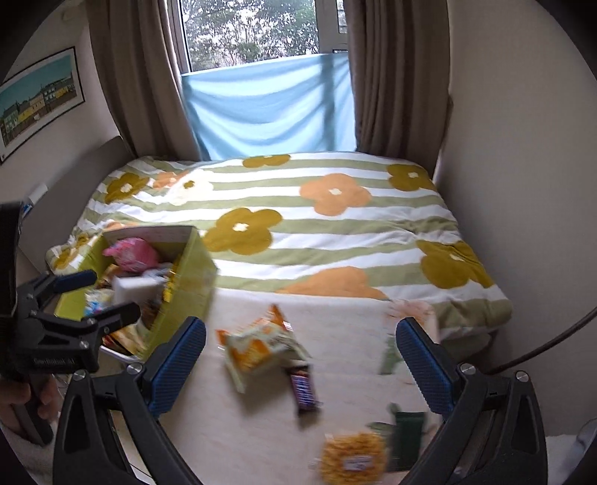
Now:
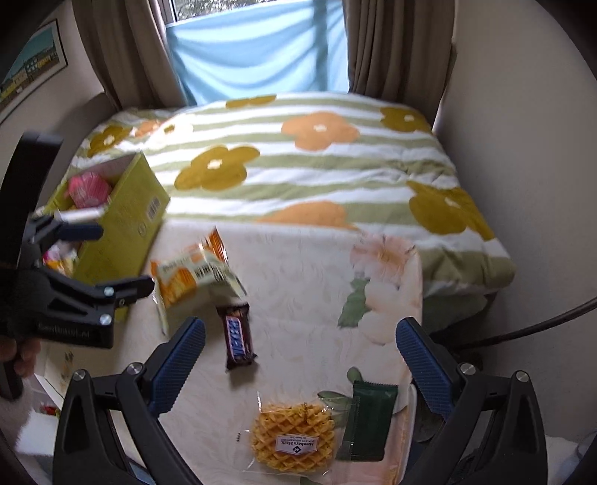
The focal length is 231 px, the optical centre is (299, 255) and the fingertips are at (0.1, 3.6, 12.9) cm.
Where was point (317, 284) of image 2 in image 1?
[361, 345]
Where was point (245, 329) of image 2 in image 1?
[310, 384]
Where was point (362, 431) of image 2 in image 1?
[405, 448]
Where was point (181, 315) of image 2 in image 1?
[256, 376]
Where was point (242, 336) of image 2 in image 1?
[308, 389]
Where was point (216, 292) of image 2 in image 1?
[283, 357]
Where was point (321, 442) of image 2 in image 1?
[376, 459]
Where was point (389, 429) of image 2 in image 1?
[420, 444]
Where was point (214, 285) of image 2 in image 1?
[284, 352]
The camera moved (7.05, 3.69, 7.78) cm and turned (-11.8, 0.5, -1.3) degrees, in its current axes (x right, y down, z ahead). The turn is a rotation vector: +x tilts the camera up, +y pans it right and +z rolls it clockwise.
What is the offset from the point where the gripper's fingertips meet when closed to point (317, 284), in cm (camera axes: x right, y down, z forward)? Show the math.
In image 1: (361, 345)
Lens distortion: too large to triangulate
Estimated depth: about 28.1 cm
Right of the camera = (x - centre x) * depth / focal length = (317 - 299) * 28.1 / 231 = 2.2 cm
Down from the camera = (y - centre y) * depth / focal length = (284 - 255) * 28.1 / 231 = 3.5 cm
From the fingertips = (right, down, depth) - fingertips = (2.2, 3.5, 28.1) - (0.1, 3.6, 12.9) = (2.1, -0.1, 15.2) cm
Between the fingers? no
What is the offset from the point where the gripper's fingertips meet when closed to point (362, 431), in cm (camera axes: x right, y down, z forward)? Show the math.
In image 1: (405, 448)
Lens distortion: too large to triangulate
Estimated depth: about 18.2 cm
Right of the camera: about 6.7 cm
Down from the camera: about 18.4 cm
From the fingertips = (right, down, depth) - fingertips = (6.7, 18.4, 18.2) - (0.1, 3.6, 12.9) = (6.6, 14.8, 5.3) cm
Between the fingers? no
